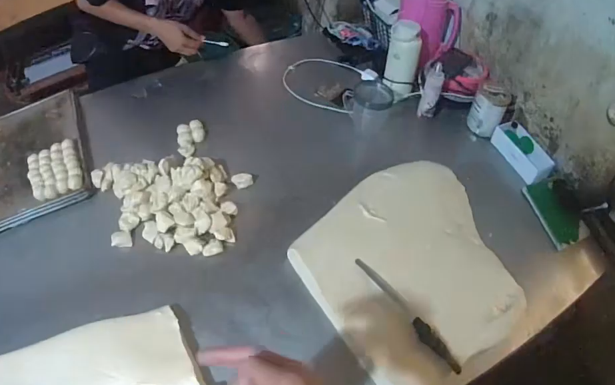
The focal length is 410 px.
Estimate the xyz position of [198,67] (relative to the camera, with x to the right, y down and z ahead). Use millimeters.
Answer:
(-337, -410, 1250)

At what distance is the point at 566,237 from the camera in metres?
0.926

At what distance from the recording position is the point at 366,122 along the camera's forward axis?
1.032m

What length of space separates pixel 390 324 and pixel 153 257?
0.498m

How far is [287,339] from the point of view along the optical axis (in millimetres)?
716

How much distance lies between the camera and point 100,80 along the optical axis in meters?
1.173

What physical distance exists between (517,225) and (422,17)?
623 mm

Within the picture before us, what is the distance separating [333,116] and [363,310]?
0.513 meters

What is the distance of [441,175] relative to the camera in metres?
0.994

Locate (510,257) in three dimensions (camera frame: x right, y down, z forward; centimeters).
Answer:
(47.1, 13.3, 84.7)

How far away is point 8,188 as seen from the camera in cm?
83.2

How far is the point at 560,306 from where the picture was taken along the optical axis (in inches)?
31.28

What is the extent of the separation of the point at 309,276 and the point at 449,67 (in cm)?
73.6

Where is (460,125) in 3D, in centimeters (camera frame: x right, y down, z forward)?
(45.4, -19.8, 113.4)

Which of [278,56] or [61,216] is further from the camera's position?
[278,56]

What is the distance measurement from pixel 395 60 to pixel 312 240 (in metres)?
0.601

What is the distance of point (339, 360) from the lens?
70.6 cm

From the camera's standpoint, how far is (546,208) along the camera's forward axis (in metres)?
0.987

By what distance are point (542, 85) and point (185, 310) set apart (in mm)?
1123
